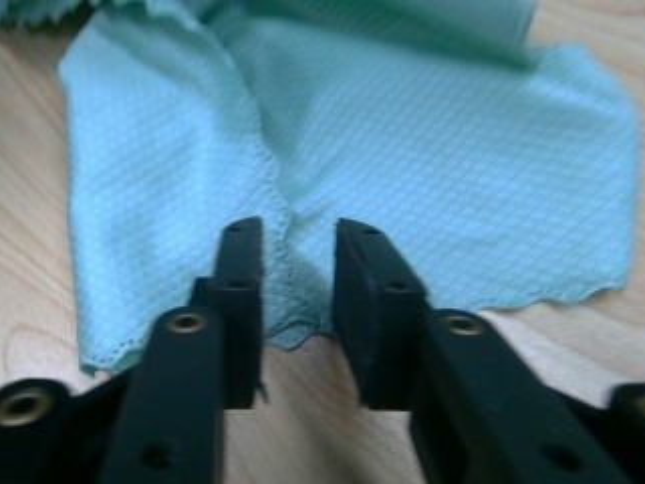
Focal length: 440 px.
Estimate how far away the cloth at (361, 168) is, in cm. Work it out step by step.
True size: about 14.8 cm
Edges: (71, 190), (640, 148)
Apparent size = sqrt((640 - 71)^2 + (190 - 148)^2) = 571 px
Distance from the camera = focal length * true size / apparent size = 440 * 14.8 / 571 = 11.4 cm
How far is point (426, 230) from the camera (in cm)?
10.5
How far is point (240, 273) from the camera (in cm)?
7.7
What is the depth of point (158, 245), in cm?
11.0
